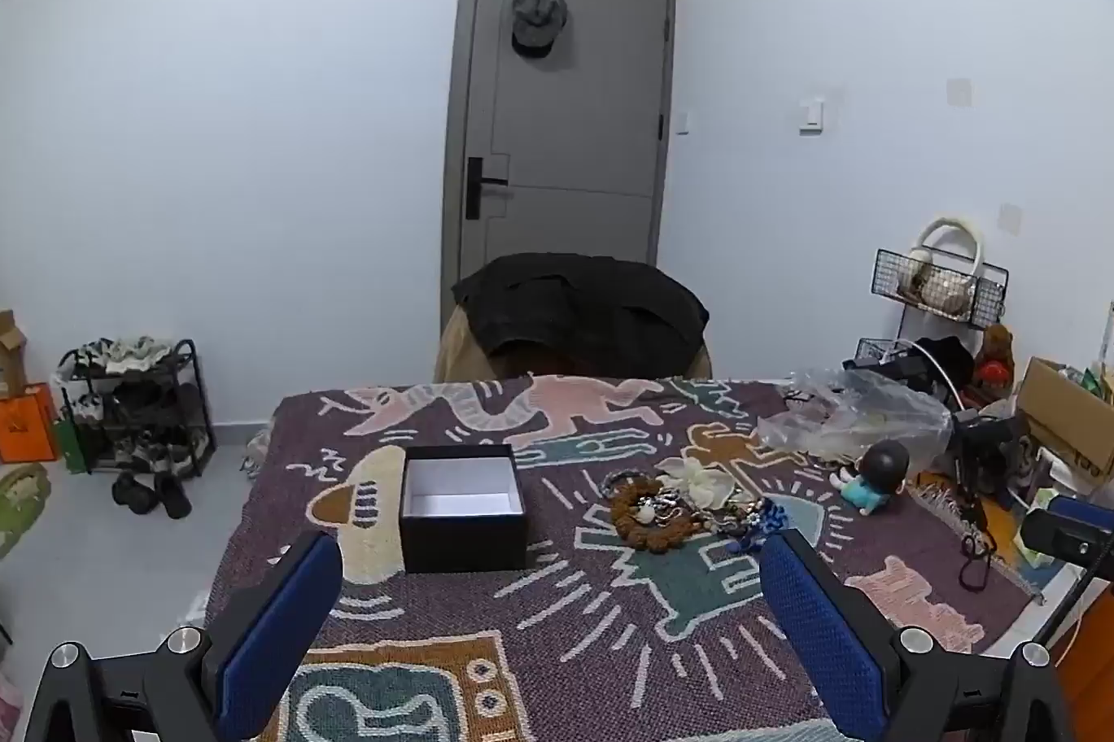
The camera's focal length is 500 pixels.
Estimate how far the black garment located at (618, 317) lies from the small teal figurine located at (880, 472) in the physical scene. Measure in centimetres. Roughly 56.5 cm
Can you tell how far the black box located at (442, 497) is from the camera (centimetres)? Roughly 43.6 cm
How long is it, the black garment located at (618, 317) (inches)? Roughly 19.1 in
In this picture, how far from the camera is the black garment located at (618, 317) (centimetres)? Roughly 92.3 cm
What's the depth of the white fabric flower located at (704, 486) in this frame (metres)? Roughly 0.505 m
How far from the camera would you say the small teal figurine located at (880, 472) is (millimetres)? Roughly 461 mm
